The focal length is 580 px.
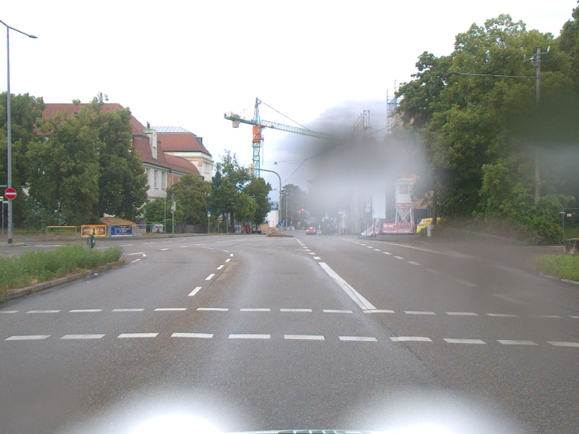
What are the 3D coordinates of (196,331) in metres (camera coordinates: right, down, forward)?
(-1.24, 1.45, 7.79)

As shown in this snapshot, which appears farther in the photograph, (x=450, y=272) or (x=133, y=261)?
(x=133, y=261)

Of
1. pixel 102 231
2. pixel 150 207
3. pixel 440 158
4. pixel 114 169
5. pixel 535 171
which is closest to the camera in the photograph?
pixel 535 171

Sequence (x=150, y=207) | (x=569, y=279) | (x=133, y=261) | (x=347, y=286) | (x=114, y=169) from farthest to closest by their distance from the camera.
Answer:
(x=150, y=207) → (x=114, y=169) → (x=133, y=261) → (x=569, y=279) → (x=347, y=286)

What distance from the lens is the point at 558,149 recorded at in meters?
39.7

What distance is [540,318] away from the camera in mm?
9575

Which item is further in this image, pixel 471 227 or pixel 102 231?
pixel 102 231

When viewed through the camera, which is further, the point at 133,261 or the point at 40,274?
the point at 133,261

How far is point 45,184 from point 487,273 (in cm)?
4967

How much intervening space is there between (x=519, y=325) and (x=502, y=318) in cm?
64

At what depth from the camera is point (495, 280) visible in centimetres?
1570

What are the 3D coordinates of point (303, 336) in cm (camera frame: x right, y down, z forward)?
(19, 149, 766)

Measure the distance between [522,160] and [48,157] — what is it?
121 ft

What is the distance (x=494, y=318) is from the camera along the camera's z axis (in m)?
9.35

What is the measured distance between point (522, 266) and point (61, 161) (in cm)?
4031

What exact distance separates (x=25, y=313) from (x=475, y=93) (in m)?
35.4

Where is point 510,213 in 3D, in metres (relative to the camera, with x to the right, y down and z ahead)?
(13.01, -0.21, 34.38)

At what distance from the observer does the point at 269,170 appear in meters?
54.2

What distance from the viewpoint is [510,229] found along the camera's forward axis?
33.7 meters

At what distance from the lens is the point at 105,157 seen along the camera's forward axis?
202ft

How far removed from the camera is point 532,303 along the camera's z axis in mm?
11113

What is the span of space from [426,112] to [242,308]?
1619 inches

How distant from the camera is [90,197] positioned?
51.2 m
